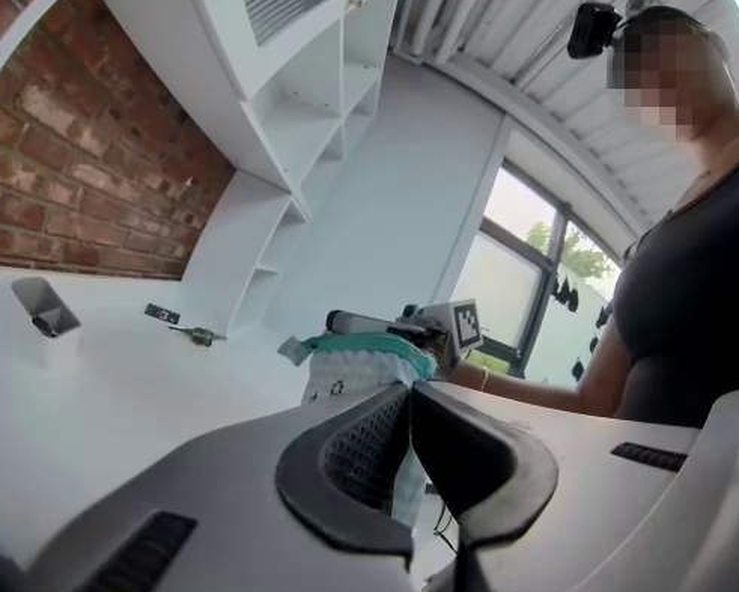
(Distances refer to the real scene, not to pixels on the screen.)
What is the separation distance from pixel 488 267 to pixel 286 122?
5.276ft

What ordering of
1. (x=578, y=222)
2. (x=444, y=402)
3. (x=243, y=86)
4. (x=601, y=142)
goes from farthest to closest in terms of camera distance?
(x=578, y=222) > (x=601, y=142) > (x=243, y=86) > (x=444, y=402)

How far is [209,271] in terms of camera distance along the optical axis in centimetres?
68.0

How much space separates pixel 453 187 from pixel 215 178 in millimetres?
1228

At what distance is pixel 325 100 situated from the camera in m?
0.608

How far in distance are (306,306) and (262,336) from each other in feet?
0.956

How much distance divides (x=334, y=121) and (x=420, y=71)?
4.015 feet

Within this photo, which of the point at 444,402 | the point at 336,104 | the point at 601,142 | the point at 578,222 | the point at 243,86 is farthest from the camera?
the point at 578,222

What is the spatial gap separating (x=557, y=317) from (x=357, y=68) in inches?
95.01

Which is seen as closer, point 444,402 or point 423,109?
point 444,402

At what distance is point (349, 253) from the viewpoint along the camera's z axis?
116.1cm

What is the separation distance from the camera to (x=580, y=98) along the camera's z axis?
88.4cm

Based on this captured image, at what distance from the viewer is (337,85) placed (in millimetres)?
523

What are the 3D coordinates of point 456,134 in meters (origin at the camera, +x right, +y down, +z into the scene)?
(0.557, -1.075, 1.223)

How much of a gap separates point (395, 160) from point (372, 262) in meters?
0.621

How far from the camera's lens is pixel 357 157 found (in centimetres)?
114.3

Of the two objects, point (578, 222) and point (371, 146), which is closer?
point (371, 146)

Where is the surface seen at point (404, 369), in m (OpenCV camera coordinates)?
(0.016, 0.036, 0.109)

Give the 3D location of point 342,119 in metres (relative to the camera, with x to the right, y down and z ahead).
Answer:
(-0.117, -0.625, 0.685)

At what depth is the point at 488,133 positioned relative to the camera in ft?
4.110

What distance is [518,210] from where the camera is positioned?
64.24 inches

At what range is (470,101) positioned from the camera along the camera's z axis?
1.225m
